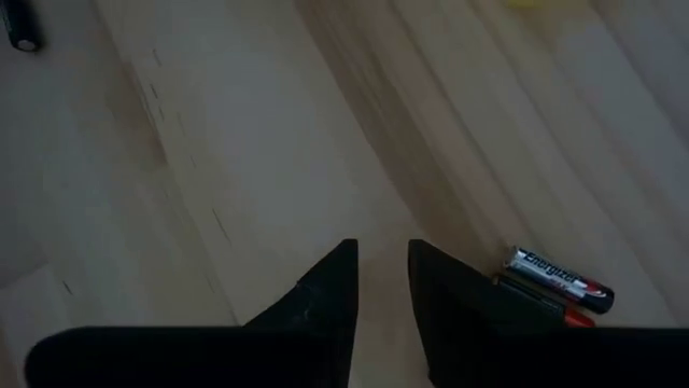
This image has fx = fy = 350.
[INFO] camera range to point 579,166 (metres): 0.182
[INFO] shallower of point 284,314 and the battery at 558,277: point 284,314
[INFO] distance camera to point 84,206 (metres): 0.209
